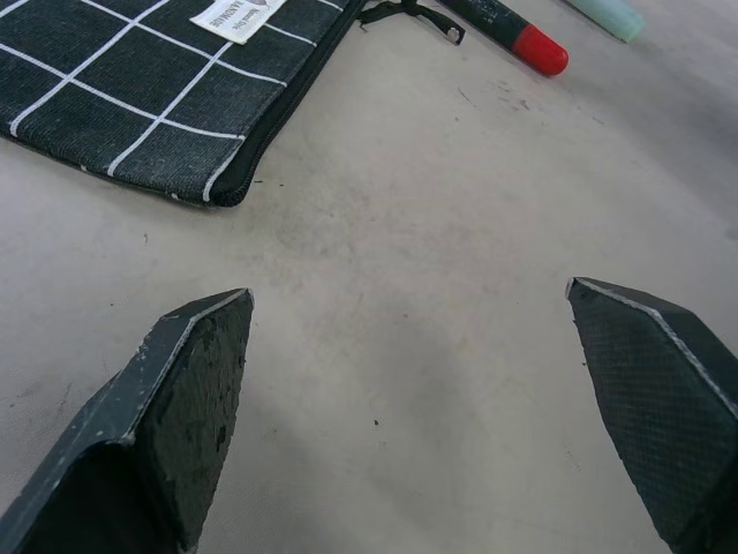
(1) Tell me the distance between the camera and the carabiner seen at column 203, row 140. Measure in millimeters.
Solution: I can't find the carabiner in this picture.
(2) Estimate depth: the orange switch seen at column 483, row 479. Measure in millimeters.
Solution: I'd need a view that shows the orange switch, and this one doesn't.
